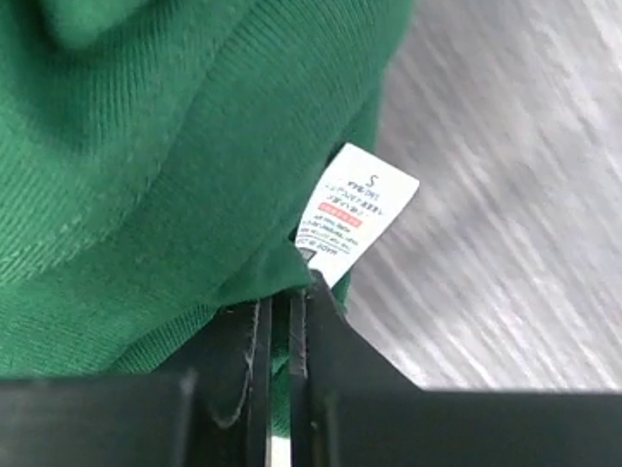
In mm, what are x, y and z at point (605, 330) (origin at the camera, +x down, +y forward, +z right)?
(24, 166, 72)

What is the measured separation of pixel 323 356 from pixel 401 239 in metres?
0.064

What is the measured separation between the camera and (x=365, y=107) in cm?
13.0

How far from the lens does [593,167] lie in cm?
15.2

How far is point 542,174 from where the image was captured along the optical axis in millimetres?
151

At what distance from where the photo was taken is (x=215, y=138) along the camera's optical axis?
0.105 meters

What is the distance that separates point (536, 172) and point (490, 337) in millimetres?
41

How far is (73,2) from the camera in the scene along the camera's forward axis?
0.306 ft

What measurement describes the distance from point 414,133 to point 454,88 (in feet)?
0.041

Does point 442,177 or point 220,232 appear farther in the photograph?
point 442,177

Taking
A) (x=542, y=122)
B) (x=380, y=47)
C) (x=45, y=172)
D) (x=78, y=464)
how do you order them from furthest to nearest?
(x=542, y=122) → (x=380, y=47) → (x=45, y=172) → (x=78, y=464)

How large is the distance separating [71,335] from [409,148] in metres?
0.079

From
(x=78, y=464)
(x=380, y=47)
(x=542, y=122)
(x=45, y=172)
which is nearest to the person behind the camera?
(x=78, y=464)

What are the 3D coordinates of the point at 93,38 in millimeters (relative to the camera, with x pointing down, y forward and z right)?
(-29, 96, -32)

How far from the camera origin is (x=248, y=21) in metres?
0.103

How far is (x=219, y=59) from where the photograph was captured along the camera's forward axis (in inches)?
4.05

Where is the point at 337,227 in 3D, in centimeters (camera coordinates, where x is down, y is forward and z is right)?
(-0.1, 13.9, 0.5)

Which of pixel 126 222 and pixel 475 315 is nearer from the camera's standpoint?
pixel 126 222

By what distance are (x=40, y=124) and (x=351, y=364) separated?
5.4cm

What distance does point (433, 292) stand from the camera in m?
0.158

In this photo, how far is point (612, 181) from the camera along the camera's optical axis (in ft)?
0.503

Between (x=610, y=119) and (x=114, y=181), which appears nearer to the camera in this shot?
(x=114, y=181)
